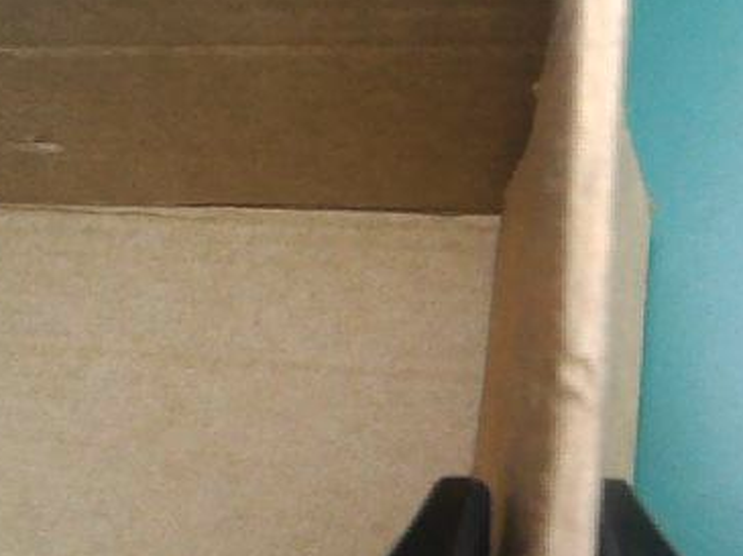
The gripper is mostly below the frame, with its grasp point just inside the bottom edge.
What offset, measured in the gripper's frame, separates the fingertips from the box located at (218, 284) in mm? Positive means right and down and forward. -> [-62, -3, 85]
